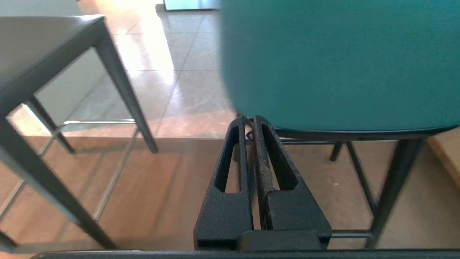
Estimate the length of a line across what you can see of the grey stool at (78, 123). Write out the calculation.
Physical size ≈ 53.7 cm
Opposite edges: (78, 16), (78, 225)
Apparent size = 225 - 16 = 209 px
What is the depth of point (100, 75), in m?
1.42
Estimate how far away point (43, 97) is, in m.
1.06
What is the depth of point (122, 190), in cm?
86.4
